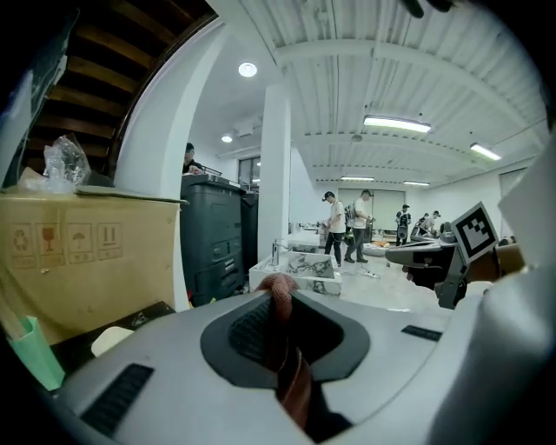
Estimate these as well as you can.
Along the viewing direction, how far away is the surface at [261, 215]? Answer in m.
roughly 1.219 meters

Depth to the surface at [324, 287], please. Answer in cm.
roughly 54.1 centimeters

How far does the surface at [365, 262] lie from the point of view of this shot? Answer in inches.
roughly 116.7 inches

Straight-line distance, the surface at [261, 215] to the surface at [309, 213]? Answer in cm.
roughly 469.3 centimeters

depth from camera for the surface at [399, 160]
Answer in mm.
roughly 2984 millimeters

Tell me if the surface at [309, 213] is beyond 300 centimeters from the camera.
yes

